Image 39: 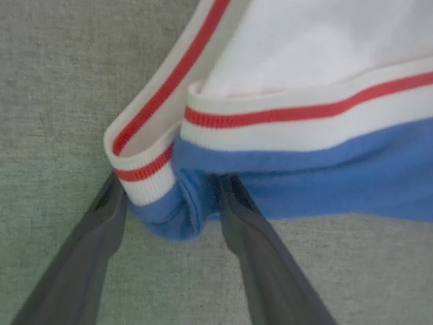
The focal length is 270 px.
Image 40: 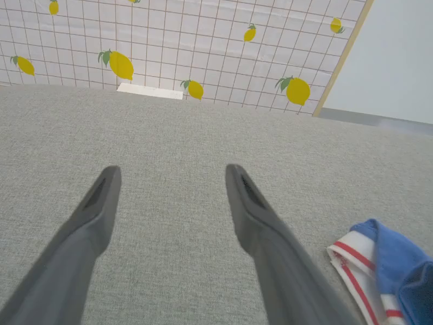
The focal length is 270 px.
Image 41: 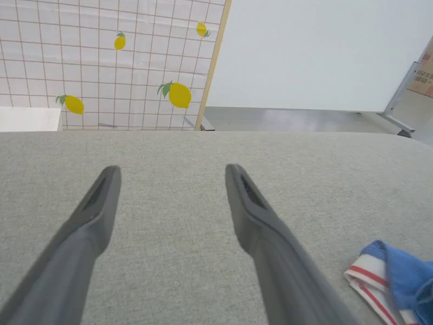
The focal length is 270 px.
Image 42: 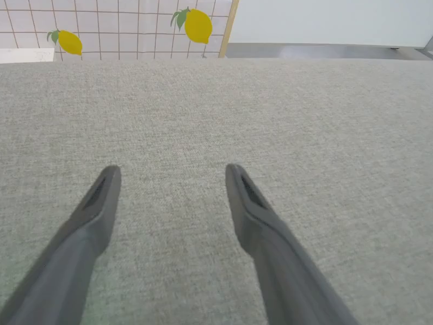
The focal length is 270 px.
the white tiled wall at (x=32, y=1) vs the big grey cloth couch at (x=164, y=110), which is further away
It would be the white tiled wall.

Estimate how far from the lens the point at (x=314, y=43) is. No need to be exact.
Around 114 cm.

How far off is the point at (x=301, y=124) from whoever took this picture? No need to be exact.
That's 19 cm.

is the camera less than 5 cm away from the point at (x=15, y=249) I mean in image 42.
No.

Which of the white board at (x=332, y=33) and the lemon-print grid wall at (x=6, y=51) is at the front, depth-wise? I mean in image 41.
The lemon-print grid wall is nearer the lens.

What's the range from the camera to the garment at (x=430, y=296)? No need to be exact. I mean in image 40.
Approximately 17 cm.

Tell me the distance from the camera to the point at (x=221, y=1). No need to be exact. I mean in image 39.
Roughly 8 cm from the viewpoint.

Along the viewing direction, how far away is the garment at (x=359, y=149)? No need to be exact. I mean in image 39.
10 cm, roughly.

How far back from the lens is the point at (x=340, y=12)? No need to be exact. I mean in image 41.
About 113 cm from the camera.

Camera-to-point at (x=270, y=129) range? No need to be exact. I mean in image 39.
That's 8 cm.

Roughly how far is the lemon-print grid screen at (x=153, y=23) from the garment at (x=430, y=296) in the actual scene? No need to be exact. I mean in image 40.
Approximately 83 cm.

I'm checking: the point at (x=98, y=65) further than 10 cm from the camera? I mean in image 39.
No.

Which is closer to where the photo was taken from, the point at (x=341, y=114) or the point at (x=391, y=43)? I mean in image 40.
The point at (x=391, y=43).

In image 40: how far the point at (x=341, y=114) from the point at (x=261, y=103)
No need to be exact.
approx 44 cm

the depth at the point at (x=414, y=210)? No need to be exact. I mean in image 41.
Estimated at 36 cm.

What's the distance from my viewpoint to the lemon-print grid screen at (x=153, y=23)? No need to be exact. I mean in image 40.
Estimated at 76 cm.

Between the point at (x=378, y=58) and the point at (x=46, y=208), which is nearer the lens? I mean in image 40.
The point at (x=46, y=208) is nearer the lens.

